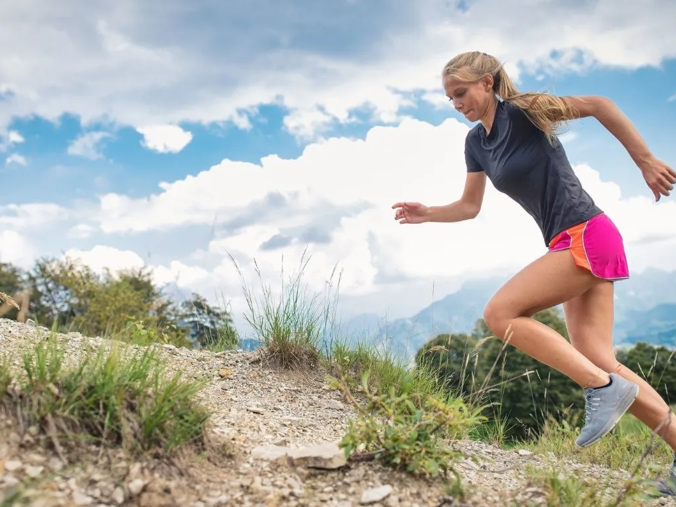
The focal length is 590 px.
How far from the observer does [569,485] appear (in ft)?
8.69

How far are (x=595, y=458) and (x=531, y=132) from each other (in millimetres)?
2839

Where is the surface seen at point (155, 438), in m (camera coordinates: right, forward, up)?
(-0.81, 2.63, -0.83)

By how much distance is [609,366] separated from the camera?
346 cm

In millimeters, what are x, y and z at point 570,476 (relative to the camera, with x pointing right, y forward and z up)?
(1130, 2872, -1081)

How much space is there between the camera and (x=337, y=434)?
12.5 ft

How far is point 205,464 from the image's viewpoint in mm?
2715

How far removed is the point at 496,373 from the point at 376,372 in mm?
15918

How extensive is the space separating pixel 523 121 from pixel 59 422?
9.59 ft

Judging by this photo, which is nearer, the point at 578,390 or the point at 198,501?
the point at 198,501

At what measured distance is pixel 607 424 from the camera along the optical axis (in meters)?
3.17

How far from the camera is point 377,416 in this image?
382cm

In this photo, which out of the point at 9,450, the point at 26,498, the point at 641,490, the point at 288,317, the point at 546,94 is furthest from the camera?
the point at 288,317

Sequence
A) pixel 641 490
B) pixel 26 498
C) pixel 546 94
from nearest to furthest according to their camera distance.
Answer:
pixel 26 498 → pixel 641 490 → pixel 546 94

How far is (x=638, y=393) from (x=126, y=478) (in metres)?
2.71

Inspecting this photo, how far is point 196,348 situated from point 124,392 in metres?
3.14

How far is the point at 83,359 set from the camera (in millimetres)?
3124

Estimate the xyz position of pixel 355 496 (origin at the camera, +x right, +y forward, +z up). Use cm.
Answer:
(8, 256, -105)

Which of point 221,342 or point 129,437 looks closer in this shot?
point 129,437

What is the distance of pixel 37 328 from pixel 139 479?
3.01 m

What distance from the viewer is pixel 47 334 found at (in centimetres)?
476

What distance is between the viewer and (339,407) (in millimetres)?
4516

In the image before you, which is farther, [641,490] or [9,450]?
[641,490]
